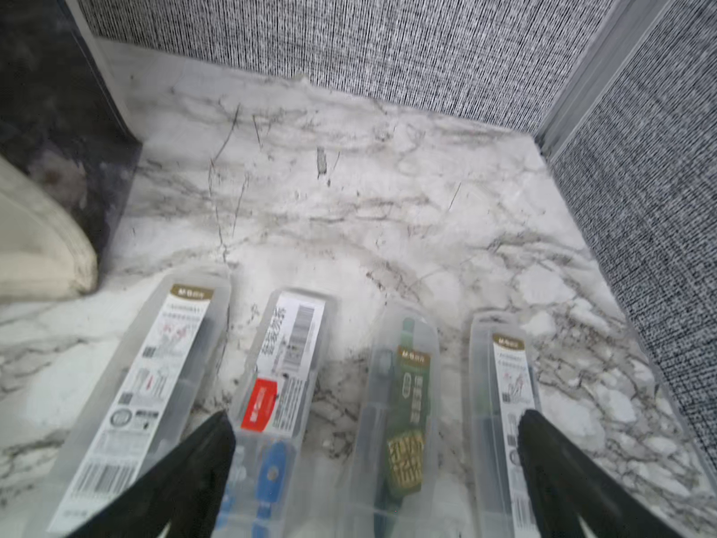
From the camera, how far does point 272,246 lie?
29.1 centimetres

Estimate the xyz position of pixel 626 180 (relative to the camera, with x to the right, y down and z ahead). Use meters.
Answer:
(0.317, -0.097, 0.332)

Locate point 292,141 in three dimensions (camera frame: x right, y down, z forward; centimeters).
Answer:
(-8.1, -15.0, 38.4)

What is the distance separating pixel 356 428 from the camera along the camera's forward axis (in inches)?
8.07

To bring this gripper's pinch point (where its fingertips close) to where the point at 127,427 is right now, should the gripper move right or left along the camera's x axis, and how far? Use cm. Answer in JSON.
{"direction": "left", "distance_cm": 13.7}

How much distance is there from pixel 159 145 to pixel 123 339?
0.238 metres

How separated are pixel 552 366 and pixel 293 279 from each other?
24.2cm

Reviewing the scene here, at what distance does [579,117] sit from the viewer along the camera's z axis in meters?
0.393

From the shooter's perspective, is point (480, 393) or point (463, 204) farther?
point (463, 204)

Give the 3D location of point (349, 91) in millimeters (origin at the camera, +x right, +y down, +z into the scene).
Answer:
(-11, -243, 438)

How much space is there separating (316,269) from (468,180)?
24.3cm

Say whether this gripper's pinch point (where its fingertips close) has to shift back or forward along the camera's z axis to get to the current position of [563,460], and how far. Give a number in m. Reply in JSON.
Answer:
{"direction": "back", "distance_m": 0.024}

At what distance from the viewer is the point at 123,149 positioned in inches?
11.58

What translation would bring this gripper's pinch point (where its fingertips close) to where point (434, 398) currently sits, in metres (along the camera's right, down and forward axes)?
(0.050, 0.041, 0.127)

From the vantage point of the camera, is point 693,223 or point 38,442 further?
point 693,223

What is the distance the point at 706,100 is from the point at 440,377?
14.05 inches

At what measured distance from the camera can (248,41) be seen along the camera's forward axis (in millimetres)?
402

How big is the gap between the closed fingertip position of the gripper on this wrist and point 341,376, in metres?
0.132

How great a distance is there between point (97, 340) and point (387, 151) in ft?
1.102

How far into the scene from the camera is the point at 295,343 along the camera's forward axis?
0.757 ft

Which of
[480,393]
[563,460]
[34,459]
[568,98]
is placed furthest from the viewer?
[568,98]

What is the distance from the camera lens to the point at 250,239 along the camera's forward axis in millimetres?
291

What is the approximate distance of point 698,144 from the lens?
10.55 inches

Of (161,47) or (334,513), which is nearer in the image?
(334,513)

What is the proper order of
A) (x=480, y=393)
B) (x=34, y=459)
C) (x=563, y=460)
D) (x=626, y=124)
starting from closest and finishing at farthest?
(x=563, y=460) < (x=34, y=459) < (x=480, y=393) < (x=626, y=124)

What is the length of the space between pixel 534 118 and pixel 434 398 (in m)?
0.445

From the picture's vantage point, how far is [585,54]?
0.388 meters
